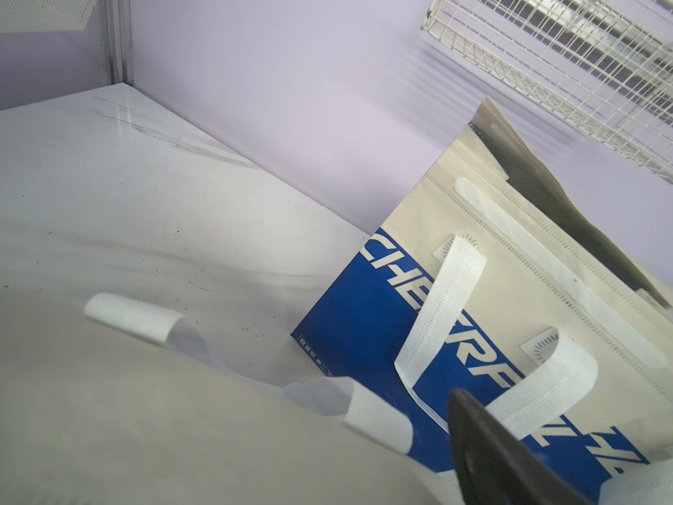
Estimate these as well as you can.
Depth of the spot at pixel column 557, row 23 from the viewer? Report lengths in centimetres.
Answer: 33.2 cm
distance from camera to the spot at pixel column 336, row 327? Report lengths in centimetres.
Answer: 29.8 cm
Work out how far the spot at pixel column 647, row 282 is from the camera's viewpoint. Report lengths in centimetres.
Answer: 18.8 cm
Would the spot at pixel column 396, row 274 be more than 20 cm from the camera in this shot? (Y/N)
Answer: Y
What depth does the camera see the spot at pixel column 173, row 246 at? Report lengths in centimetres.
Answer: 36.1 cm
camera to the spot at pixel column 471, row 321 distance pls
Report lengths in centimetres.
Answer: 22.1 cm
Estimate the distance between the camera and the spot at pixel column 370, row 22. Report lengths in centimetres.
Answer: 39.7 cm
